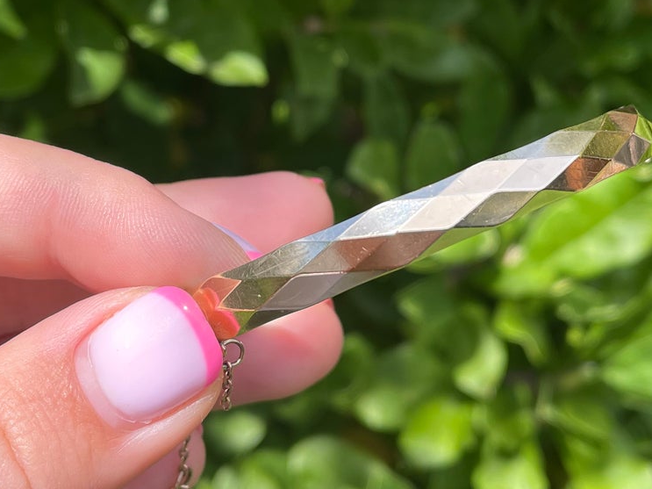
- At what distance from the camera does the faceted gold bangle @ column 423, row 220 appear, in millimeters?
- 143 mm
